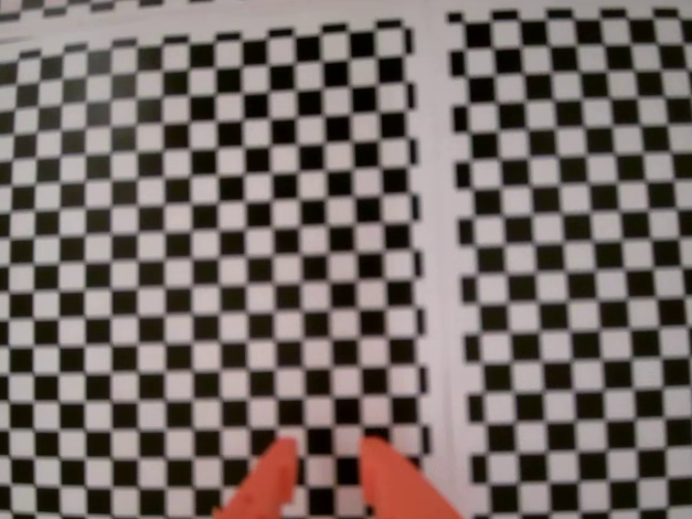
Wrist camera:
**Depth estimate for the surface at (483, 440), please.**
0.10 m, roughly.

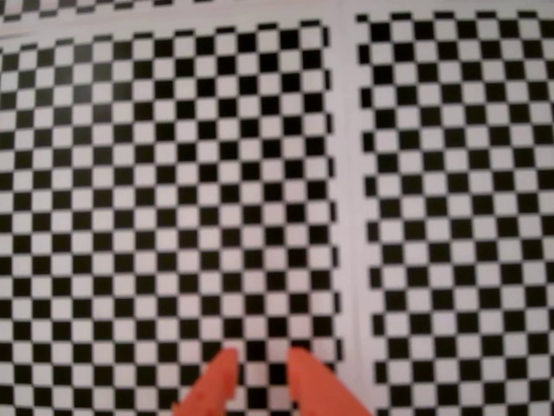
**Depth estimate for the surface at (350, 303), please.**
0.10 m, roughly.

